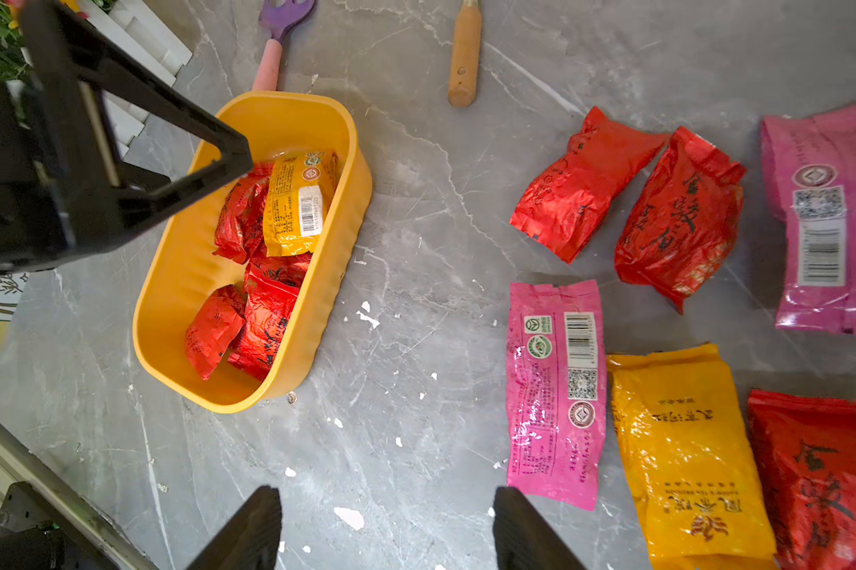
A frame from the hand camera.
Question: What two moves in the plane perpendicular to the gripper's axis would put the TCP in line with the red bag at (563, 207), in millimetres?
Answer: 124 mm to the right, 40 mm up.

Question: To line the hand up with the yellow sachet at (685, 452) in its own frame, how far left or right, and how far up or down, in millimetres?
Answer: 162 mm to the right, 59 mm down.

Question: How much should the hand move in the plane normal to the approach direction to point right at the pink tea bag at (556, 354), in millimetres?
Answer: 106 mm to the right, 30 mm down.

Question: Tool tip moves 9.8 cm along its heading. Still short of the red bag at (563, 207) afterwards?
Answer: Yes.

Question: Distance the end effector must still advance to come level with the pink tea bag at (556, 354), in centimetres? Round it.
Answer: 12 cm.

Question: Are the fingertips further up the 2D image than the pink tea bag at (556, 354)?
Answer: No.

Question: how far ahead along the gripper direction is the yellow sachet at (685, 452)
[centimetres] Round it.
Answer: 7 cm.

